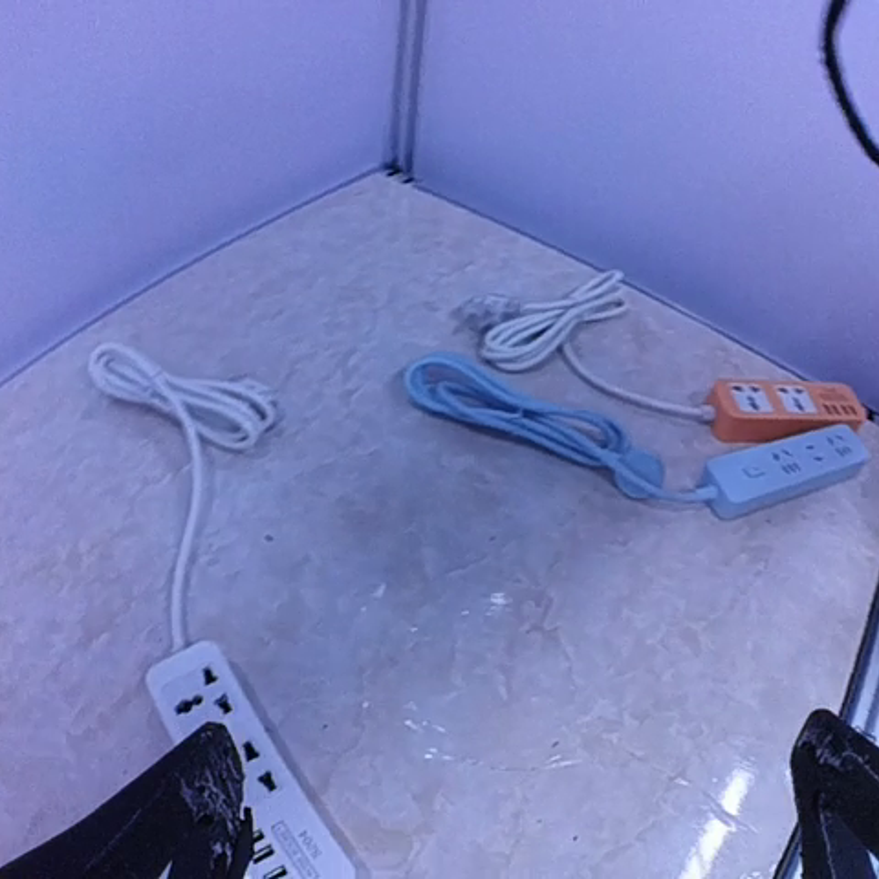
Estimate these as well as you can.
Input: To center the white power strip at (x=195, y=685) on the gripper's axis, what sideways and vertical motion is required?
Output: 7.4 inches left and 7.6 inches down
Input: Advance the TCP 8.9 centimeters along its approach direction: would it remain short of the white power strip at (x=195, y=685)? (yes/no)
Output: yes
